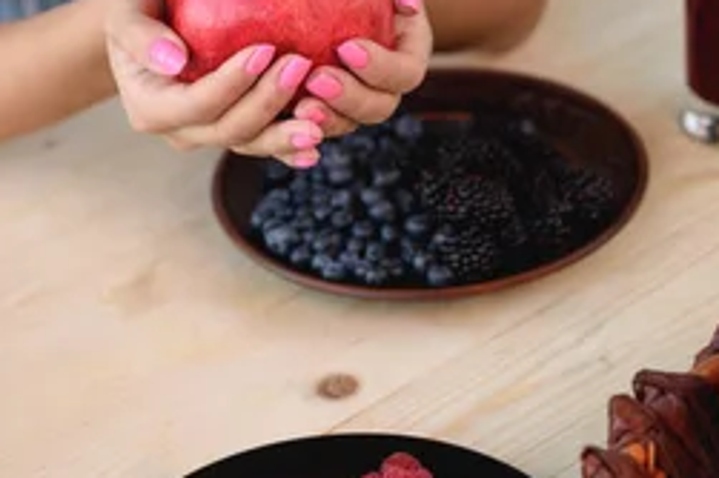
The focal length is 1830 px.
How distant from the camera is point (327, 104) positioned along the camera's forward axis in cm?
111

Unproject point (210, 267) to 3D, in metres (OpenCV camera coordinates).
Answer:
(-0.10, 0.02, 1.19)

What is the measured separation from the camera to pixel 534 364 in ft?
3.55

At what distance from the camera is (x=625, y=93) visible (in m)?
1.36

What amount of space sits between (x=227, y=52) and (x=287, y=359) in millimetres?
187

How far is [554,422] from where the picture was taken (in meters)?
1.04

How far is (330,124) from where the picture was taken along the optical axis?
1.13m

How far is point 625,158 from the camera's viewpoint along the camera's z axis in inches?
49.2

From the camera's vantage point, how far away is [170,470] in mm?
1018

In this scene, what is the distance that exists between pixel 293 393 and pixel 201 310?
0.11 m

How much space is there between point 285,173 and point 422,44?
16cm

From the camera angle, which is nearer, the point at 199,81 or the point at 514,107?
the point at 199,81

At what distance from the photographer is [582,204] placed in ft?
3.87

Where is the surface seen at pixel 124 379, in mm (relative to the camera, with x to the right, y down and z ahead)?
(-139, 83, 1092)

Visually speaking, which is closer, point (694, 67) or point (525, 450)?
point (525, 450)

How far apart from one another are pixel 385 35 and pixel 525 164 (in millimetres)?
146

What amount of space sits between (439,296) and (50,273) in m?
0.26

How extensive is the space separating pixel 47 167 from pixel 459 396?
0.40 metres

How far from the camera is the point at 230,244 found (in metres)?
1.22

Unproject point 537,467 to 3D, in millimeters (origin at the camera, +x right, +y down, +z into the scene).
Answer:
(96, 124, 1000)
